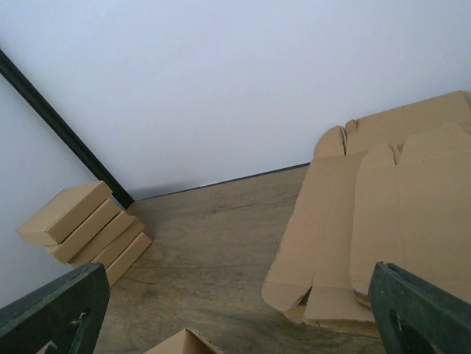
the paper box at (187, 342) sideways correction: left: 43 millimeters
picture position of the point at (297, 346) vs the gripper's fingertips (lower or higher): lower
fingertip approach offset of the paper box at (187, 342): 90 millimeters
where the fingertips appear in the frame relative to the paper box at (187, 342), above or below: above
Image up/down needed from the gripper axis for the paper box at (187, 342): down
